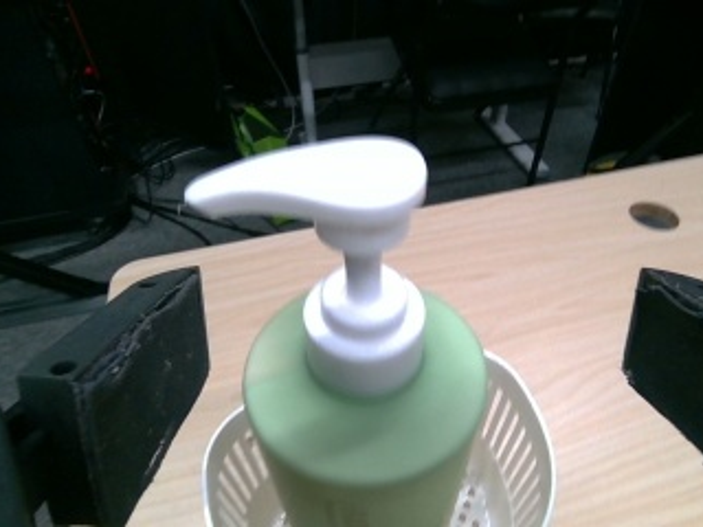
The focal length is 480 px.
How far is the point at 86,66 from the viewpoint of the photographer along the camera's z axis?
5.377ft

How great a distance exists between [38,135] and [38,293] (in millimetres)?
419

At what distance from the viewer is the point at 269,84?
1.875m

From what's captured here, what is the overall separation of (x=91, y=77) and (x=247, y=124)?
65.2cm

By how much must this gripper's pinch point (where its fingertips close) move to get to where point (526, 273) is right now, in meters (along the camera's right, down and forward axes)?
(0.147, 0.002, 0.321)

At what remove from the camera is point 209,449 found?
220 mm

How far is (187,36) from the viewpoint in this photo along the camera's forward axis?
1416mm

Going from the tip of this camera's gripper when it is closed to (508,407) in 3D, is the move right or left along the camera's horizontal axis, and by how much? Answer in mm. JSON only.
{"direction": "right", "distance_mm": 68}

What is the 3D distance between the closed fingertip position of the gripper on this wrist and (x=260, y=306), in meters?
0.324

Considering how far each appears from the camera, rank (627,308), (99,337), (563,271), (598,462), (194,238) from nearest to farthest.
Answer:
(99,337)
(598,462)
(627,308)
(563,271)
(194,238)

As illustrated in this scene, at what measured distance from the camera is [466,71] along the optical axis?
127.5 centimetres

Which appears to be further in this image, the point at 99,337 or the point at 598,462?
the point at 598,462

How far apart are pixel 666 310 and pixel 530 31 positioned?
5.494 ft

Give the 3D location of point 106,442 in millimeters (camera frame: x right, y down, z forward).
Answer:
(-32, 24, 64)

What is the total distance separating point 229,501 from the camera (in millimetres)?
237

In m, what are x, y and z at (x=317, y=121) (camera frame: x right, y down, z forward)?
(-0.134, -0.570, 1.927)

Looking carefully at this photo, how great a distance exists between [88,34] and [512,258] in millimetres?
1777

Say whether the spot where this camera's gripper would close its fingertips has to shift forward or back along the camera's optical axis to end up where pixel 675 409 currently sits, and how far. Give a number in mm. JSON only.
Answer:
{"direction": "back", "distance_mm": 33}

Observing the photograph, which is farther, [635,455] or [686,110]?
[686,110]

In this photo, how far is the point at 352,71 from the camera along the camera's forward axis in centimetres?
161.0

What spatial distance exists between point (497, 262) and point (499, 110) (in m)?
1.519

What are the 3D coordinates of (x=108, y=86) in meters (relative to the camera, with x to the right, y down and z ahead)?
(-0.866, -0.633, 1.742)

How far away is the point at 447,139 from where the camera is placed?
70.10 inches

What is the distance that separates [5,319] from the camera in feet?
4.146

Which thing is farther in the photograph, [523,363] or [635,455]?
[523,363]

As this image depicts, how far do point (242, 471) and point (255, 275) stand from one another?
0.225 m

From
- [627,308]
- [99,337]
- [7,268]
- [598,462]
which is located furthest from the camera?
[7,268]
